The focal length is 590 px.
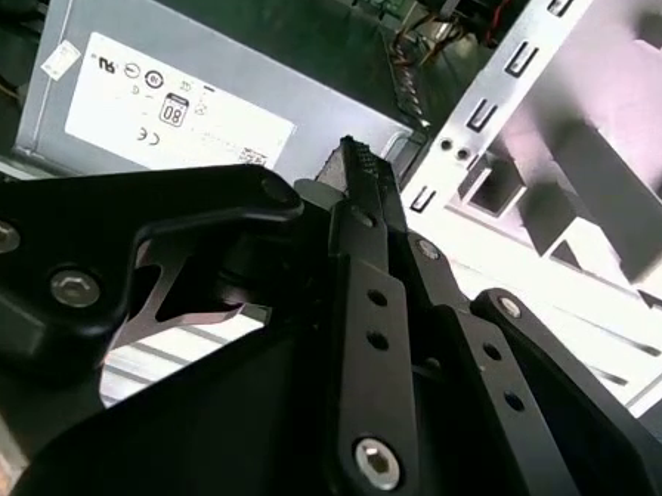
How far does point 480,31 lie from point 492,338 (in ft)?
0.452

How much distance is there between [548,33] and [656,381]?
0.438 metres

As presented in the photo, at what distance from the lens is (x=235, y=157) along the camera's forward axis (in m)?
0.222

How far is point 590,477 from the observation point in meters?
0.094

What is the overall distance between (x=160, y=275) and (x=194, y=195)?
0.049ft

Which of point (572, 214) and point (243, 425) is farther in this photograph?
point (572, 214)

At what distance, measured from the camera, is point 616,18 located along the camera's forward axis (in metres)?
0.335

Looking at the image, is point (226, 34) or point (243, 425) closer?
point (243, 425)

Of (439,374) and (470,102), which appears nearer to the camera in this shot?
(439,374)

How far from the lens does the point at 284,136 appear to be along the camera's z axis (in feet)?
0.711

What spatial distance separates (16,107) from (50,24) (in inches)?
3.40

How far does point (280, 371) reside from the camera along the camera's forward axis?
82 mm

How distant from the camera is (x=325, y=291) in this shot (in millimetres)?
97

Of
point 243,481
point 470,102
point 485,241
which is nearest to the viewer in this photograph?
point 243,481

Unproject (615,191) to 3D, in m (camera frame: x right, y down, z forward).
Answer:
(0.154, -0.031, 0.318)

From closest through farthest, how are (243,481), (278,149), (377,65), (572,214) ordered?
(243,481)
(278,149)
(377,65)
(572,214)

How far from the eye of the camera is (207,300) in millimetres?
107

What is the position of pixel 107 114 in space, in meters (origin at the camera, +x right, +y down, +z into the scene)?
(-0.083, -0.050, 0.212)

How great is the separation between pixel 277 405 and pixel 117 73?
16.7cm

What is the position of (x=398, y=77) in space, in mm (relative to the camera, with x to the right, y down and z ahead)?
(30, -76, 256)

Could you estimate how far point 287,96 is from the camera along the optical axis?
0.208 m

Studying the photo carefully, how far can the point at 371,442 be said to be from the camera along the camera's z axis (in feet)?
0.220

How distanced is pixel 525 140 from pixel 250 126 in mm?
229
